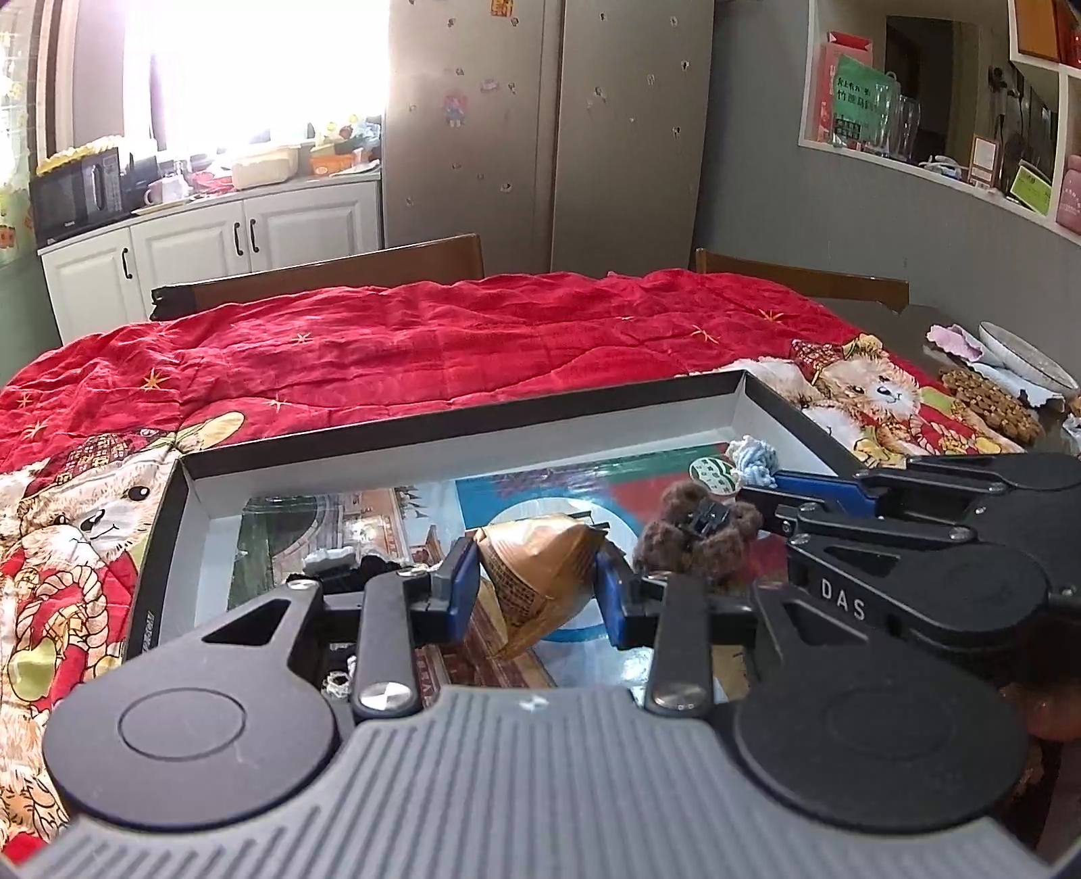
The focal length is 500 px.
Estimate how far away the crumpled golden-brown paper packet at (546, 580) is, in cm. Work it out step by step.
Real size ≈ 3.3 cm
Opposite edges: (535, 517), (555, 629)
Size in pixels = √((555 - 535)² + (629 - 517)²) = 114 px
Distance from the camera = focal length × real size / size in pixels = 500 × 3.3 / 114 = 14.5 cm
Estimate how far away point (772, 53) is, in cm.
97.1
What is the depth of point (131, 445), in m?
0.253
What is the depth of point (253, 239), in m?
1.364
